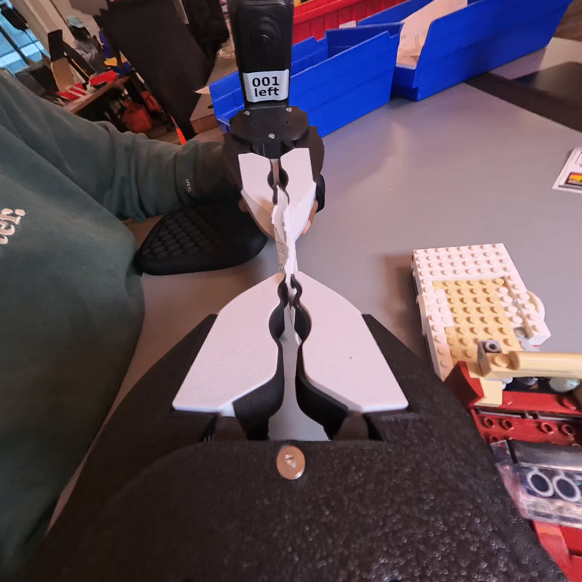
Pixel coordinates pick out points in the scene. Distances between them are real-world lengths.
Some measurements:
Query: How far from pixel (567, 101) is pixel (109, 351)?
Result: 628 mm
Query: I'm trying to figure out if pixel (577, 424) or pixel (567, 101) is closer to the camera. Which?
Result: pixel (577, 424)
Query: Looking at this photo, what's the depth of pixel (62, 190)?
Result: 260 mm
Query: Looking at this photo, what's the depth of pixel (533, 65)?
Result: 412 mm
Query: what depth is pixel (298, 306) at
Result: 102 mm
